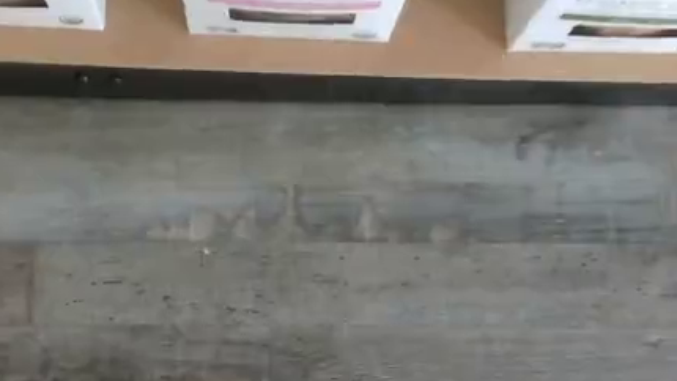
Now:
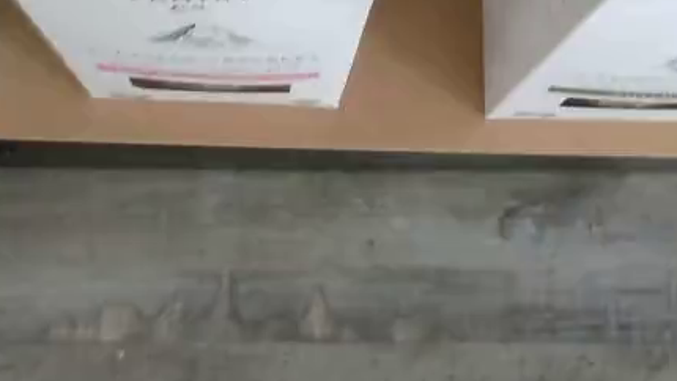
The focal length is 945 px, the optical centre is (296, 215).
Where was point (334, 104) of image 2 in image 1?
[385, 39]
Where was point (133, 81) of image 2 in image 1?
[231, 12]
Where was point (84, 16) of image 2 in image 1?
out of view
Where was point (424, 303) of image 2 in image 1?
[455, 210]
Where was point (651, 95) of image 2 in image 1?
[640, 19]
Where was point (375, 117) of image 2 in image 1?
[419, 48]
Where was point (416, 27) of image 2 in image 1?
out of view
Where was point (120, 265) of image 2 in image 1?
[204, 179]
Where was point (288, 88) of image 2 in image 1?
[353, 19]
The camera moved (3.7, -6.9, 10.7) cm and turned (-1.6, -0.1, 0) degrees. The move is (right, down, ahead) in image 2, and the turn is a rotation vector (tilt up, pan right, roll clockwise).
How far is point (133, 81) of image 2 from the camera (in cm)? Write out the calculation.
Match in image 1: (231, 12)
Lens distortion: small
With the camera's turn undone = (231, 12) rotated by (1.6, 0.1, 0) degrees = (232, -16)
Disparity in x = 232 - 133 = 99 px
Pixels from centre = 232 - 296 = -64 px
Depth = (focal length × move right - pixels from centre × move ahead) / disparity = (945 × 3.7 - (-64) × 10.7) / 99 = (3496.5 - (-684.8)) / 99 = 4181.3 / 99 = 42.2 cm
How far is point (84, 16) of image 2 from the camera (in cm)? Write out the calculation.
Match in image 1: out of view, so can't triangulate
Depth ≈ 32.8 cm
